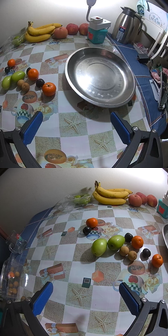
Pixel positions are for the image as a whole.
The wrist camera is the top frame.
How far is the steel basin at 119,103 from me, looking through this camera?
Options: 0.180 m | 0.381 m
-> 0.180 m
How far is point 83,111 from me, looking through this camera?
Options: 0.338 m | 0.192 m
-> 0.192 m
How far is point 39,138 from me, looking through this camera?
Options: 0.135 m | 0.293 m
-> 0.135 m
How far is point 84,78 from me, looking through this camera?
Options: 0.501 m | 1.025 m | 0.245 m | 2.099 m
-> 0.245 m
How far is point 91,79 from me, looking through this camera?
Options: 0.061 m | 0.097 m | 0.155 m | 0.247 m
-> 0.247 m
